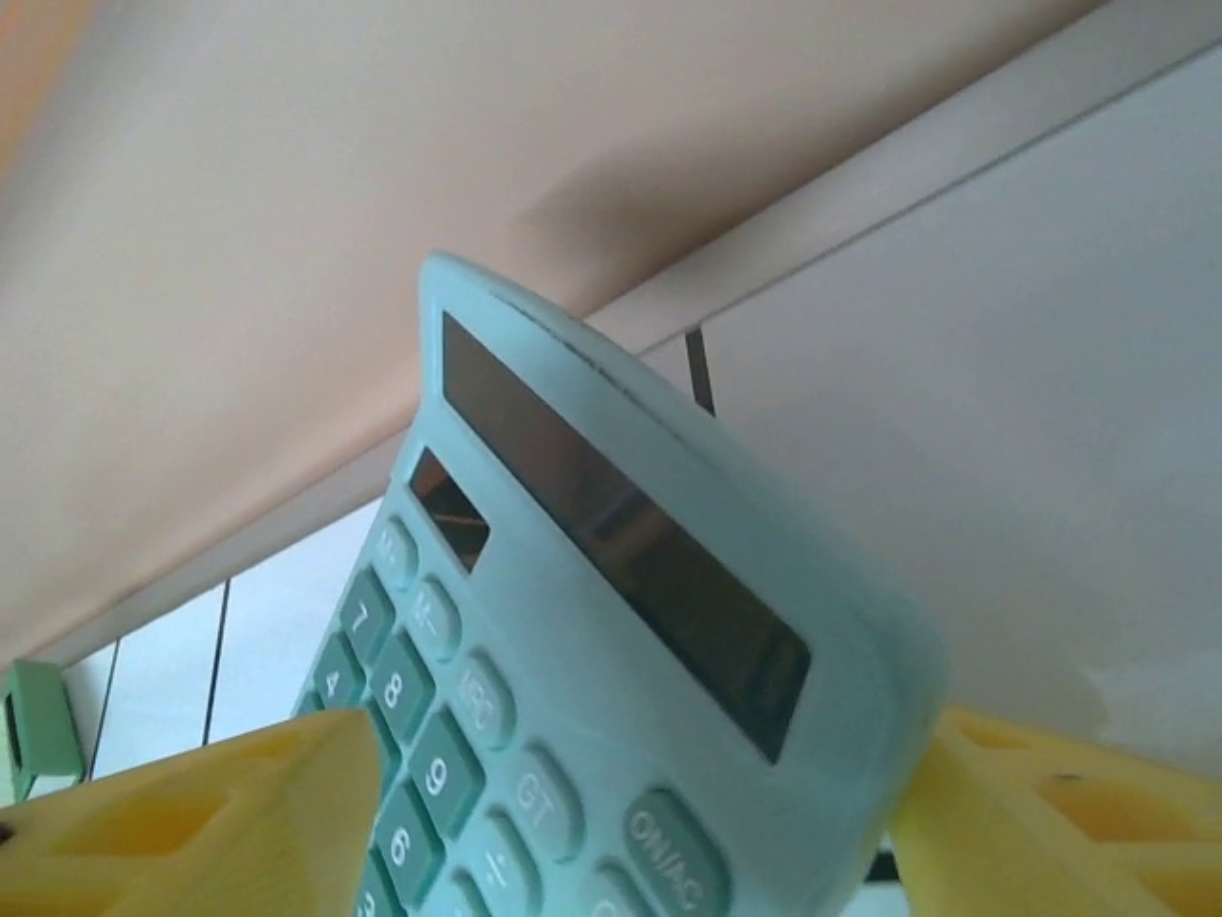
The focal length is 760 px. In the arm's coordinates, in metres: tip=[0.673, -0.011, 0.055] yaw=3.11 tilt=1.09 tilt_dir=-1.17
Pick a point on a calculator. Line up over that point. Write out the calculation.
Calculator: at (646, 698)
Spot straight below the gripper: (627, 745)
Error right in the image ≈ 0.009 m
Error up in the image ≈ 0.003 m
Image right, in the arm's axes = (cos(yaw), sin(yaw)) = (cos(3.11), sin(3.11)) = (-1.000, 0.032)
Image up, in the arm's axes = (-sin(yaw), cos(yaw)) = (-0.032, -1.000)
Move = error right × image right + error up × image up = 0.009 × (-1.000, 0.032) + 0.003 × (-0.032, -1.000) = (-0.009, -0.003) m
Goal = tip + move = (0.673, -0.011) + (-0.009, -0.003) = (0.664, -0.014) m
Length of the move = √((-0.009)² + (-0.003)²) = 0.009 m
Lined up already (within 0.02 m)? 0.009 < 0.02, so yes
